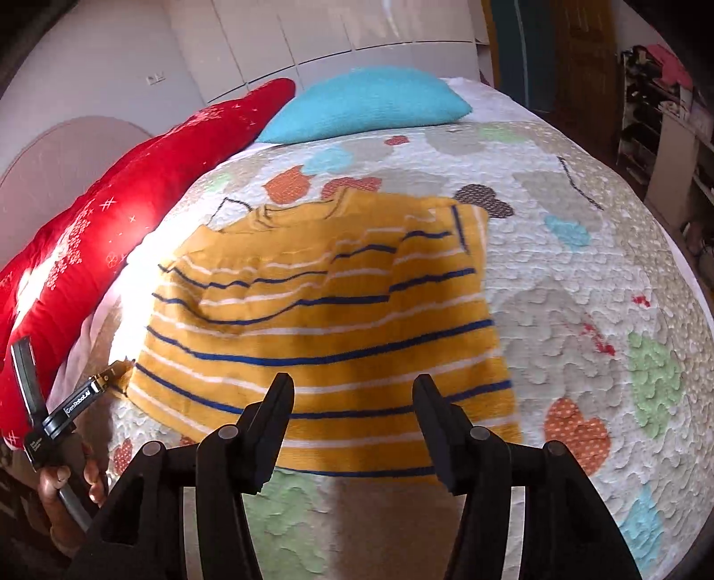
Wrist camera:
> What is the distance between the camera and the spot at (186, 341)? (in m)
0.204 m
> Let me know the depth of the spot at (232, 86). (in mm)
1480 mm
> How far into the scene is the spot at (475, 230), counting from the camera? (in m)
0.217 m
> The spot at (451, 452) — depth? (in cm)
6.8 cm
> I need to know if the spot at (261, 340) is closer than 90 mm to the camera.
no
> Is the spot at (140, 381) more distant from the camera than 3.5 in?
yes
